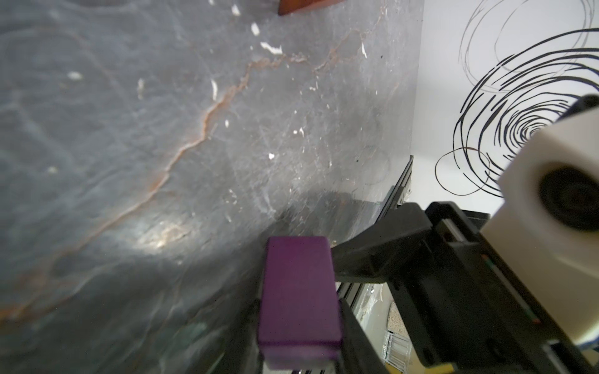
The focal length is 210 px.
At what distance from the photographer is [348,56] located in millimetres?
153

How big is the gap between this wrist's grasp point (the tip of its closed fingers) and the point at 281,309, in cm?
2.3

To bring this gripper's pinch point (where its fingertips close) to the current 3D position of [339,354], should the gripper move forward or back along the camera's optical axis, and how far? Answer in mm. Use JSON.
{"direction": "back", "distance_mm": 21}

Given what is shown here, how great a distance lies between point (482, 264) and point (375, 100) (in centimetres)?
17.1

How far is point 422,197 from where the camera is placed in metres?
0.63

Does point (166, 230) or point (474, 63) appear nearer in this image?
point (166, 230)

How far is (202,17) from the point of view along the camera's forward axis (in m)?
0.06

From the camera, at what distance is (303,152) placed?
11.6 centimetres

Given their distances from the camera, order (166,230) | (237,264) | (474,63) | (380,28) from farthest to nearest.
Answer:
(474,63) → (380,28) → (237,264) → (166,230)

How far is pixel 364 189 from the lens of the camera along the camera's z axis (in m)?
0.23

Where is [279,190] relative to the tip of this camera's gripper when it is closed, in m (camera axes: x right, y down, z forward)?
(-0.009, -0.050, 0.007)

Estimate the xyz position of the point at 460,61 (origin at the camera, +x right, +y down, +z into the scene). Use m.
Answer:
(0.377, -0.276, 0.483)

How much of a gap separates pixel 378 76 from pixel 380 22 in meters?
0.04

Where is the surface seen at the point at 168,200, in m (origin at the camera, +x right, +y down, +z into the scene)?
(-0.037, 0.003, 0.060)

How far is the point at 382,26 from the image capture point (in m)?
0.21

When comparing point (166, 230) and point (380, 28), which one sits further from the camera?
point (380, 28)

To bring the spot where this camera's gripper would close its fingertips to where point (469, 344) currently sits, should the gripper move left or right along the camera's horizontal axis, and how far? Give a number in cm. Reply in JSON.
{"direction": "right", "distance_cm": 8.3}

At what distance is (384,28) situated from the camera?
22.1 centimetres

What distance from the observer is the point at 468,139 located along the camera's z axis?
522mm

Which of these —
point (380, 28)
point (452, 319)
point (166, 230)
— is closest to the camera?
point (166, 230)

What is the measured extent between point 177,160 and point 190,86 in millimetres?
21

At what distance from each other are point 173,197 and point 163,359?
0.154ft

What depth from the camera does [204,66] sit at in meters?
0.06

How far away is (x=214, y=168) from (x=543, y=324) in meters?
0.14

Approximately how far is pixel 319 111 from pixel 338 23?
0.06 metres

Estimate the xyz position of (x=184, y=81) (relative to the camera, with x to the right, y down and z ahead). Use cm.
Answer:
(-3.2, -2.9, 6.0)

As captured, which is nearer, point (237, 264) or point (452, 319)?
point (237, 264)
